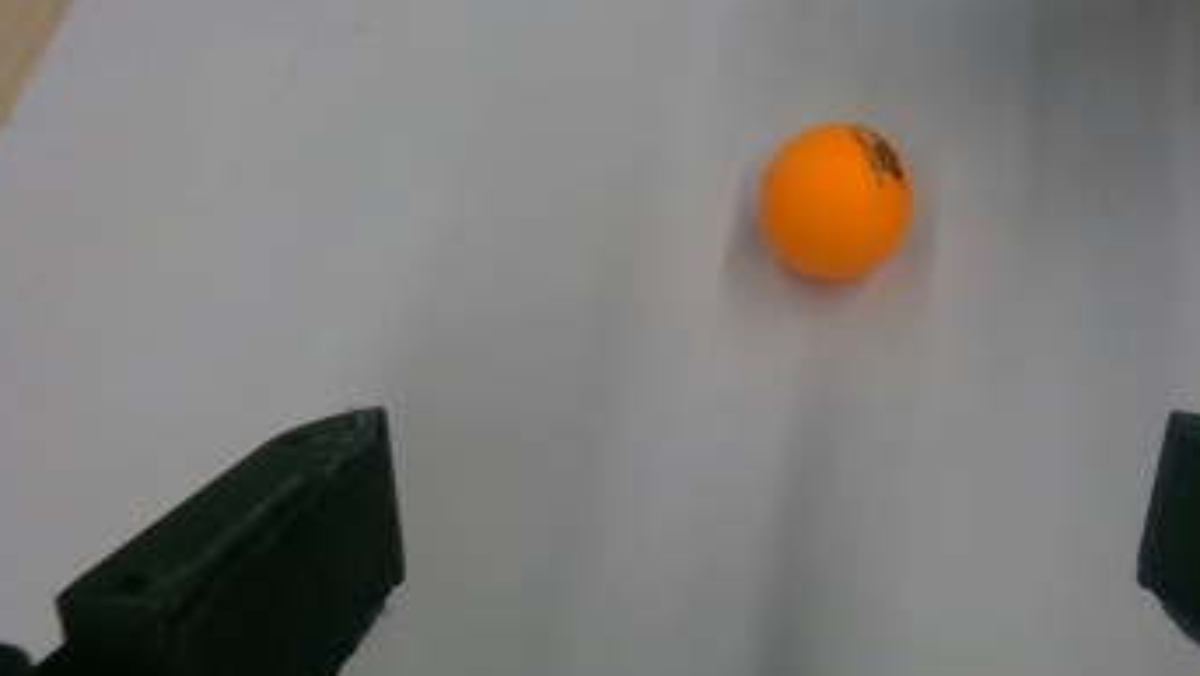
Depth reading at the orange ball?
0.186 metres, roughly.

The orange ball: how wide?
Looks like 0.038 metres.

